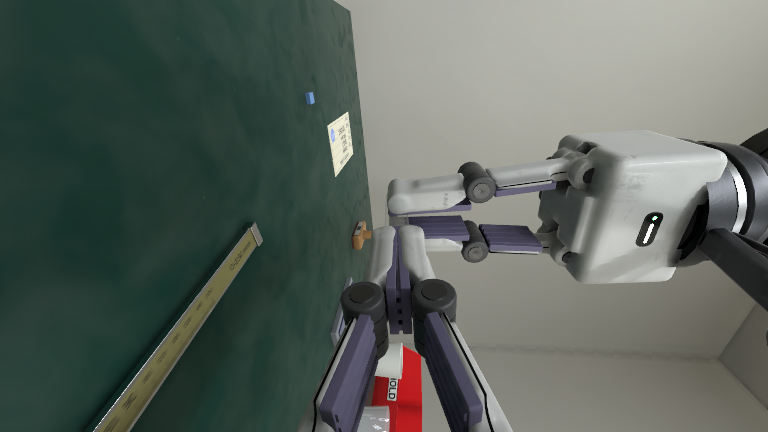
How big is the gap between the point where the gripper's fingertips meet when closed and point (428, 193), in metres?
0.040

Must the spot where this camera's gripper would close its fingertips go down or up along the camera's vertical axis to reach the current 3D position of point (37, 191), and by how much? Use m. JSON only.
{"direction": "up", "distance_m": 0.030}

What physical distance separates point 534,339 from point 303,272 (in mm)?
1958

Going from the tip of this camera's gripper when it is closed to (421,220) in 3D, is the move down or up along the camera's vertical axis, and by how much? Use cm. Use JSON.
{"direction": "up", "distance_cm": 1.9}

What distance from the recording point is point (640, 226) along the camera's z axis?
0.457ft

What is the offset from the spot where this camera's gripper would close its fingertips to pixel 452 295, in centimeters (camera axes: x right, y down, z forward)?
(1.6, 0.4, -3.9)

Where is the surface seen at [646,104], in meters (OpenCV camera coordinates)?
(1.046, -0.444, 1.166)

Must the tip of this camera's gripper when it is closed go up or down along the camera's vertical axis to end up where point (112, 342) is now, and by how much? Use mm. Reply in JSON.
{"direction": "down", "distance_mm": 33}

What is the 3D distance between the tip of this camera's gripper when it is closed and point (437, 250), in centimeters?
4.0

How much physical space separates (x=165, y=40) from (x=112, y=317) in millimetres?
139

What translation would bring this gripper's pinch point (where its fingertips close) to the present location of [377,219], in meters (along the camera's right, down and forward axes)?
(-0.041, -0.003, 1.425)

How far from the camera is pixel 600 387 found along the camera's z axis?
64.37 inches

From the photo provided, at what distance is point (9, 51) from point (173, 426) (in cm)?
17.8

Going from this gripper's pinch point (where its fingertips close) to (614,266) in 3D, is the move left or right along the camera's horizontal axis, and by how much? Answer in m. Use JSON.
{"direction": "right", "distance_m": 0.112}

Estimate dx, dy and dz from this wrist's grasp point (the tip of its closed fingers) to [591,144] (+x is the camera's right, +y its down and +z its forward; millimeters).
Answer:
(98, -58, 13)

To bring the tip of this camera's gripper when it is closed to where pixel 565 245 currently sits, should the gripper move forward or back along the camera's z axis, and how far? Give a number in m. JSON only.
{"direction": "forward", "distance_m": 0.024}

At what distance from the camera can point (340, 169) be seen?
0.471 meters

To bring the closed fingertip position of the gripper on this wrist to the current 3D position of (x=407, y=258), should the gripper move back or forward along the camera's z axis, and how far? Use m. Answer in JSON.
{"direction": "back", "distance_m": 0.019}

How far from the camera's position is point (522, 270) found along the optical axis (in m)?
1.602

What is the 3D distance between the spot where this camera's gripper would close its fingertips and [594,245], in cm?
9.9
